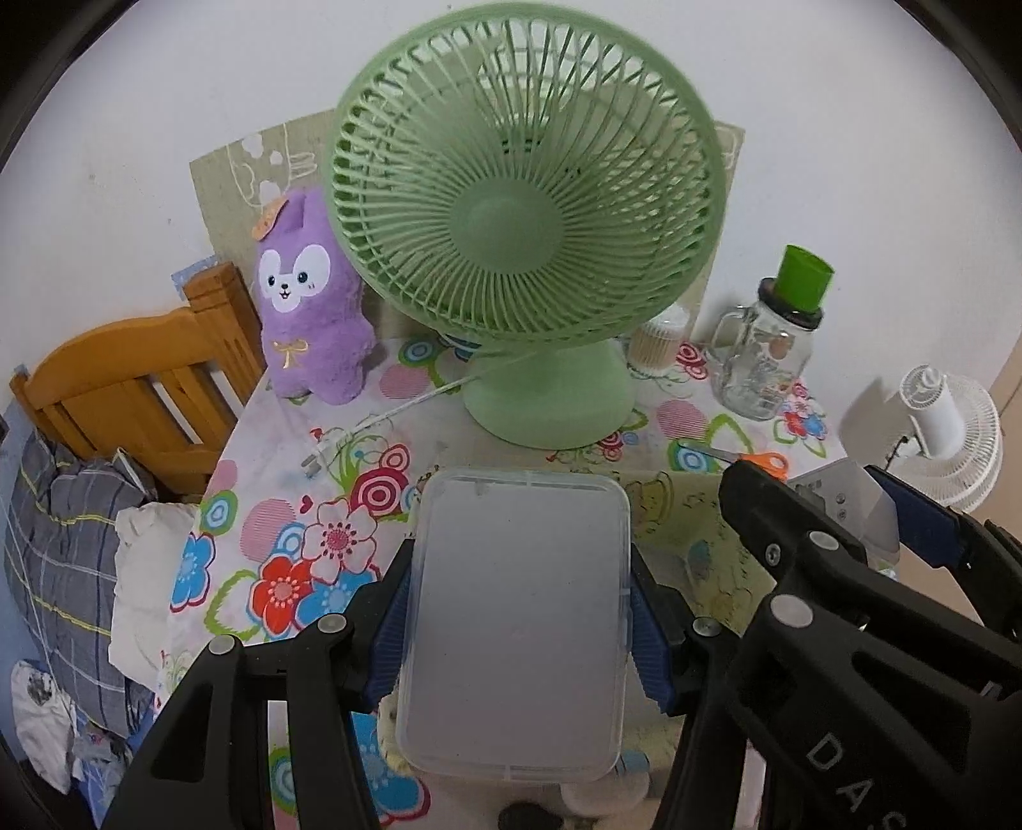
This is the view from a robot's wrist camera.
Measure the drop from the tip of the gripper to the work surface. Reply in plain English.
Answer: I'd estimate 150 mm.
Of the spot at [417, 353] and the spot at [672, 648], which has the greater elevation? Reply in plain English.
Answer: It's the spot at [672, 648].
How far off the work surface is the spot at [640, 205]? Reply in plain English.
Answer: Its height is 228 mm.
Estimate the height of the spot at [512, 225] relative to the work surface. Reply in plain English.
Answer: It's 213 mm up.
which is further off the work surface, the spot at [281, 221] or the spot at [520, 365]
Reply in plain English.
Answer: It's the spot at [281, 221].
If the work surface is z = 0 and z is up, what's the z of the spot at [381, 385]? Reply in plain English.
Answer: It's 0 mm up.
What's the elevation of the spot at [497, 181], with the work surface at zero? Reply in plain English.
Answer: Its height is 235 mm.
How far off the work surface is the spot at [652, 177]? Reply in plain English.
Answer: It's 243 mm up.
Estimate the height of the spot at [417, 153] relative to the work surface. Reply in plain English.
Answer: Its height is 249 mm.
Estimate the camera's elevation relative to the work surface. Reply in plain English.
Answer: The camera is at 273 mm.
